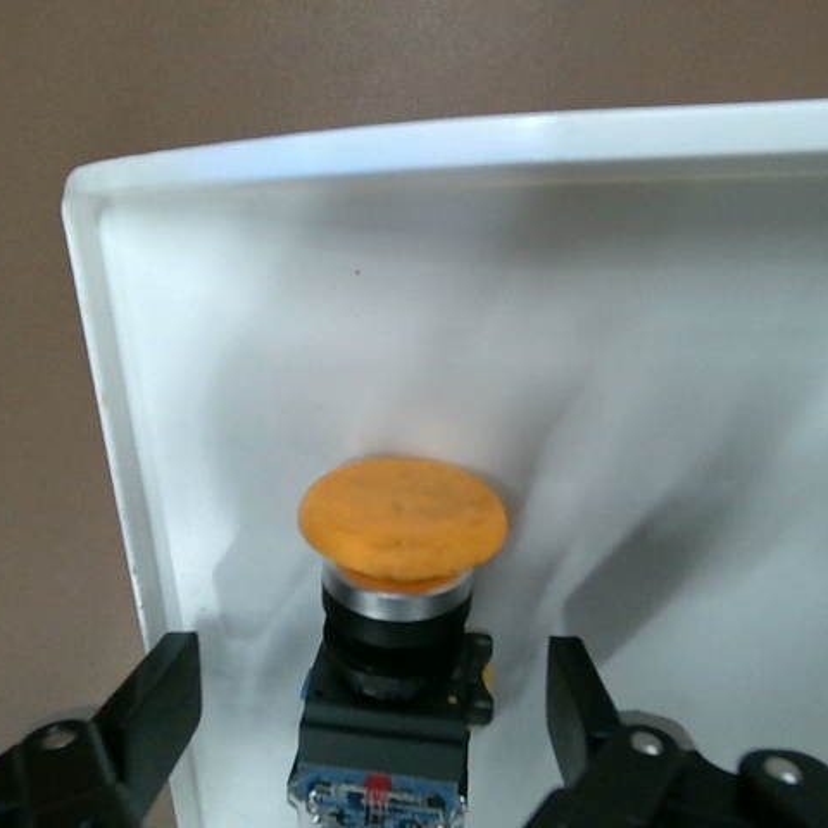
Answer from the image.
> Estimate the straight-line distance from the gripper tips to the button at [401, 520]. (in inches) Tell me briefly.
The straight-line distance between the gripper tips and the button at [401, 520] is 2.4 inches.
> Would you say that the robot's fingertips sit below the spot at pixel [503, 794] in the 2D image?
No.
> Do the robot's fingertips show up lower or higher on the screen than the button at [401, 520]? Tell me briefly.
The robot's fingertips are lower in the picture.
